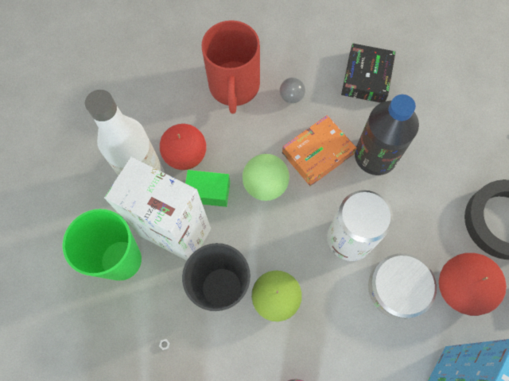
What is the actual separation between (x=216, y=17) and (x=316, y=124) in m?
0.264

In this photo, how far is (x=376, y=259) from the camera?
72.3cm

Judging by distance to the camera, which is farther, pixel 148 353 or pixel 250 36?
pixel 250 36

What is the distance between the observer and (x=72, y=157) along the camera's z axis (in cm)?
78.0

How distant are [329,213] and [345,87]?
0.196 metres

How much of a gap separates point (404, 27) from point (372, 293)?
0.448m

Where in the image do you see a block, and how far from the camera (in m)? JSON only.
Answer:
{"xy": [210, 186], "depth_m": 0.725}

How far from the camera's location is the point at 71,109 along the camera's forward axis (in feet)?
2.647

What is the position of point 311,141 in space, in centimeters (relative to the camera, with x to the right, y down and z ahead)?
(8.3, -7.2, 75.3)

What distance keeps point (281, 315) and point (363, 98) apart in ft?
1.194

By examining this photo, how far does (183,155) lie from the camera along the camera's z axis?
71.9 cm

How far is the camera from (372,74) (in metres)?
0.790

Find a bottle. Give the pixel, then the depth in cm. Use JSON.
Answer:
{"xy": [386, 135], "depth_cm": 65.5}

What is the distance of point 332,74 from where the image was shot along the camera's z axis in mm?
821

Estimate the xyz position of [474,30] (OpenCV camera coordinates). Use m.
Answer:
(0.362, -0.264, 0.845)

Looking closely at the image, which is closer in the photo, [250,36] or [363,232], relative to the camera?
[363,232]

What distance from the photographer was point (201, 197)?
72.1 cm

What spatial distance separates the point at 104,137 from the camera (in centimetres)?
60.0

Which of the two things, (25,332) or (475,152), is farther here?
(475,152)
